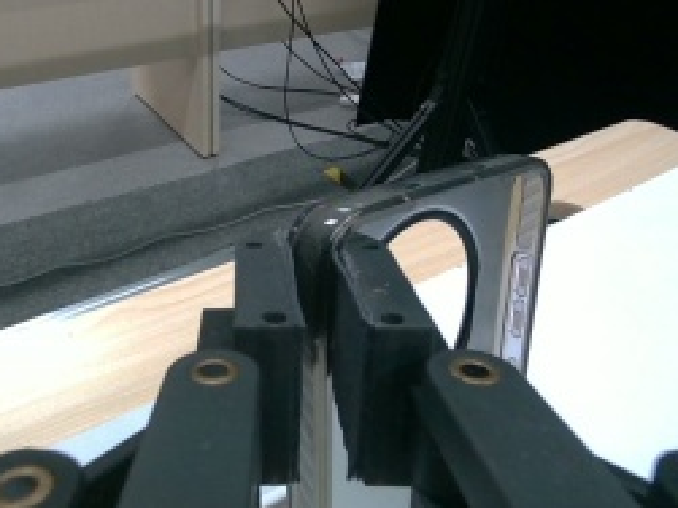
Question: Range to the point at x=449, y=93 in metres? Round it.
Answer: 1.5

Question: Measure how far the point at x=136, y=387 and the point at x=449, y=93 are from each other. Measure in metres. Round it.
Answer: 1.3

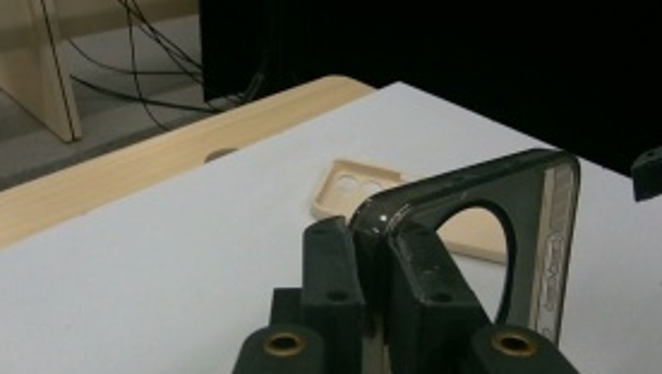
Question: Range to the point at x=593, y=308 in metres? Round it.
Answer: 0.4

Question: Measure how far the point at x=29, y=202 and the case at x=540, y=231 are from each other. Measure in metres. Round it.
Answer: 0.4

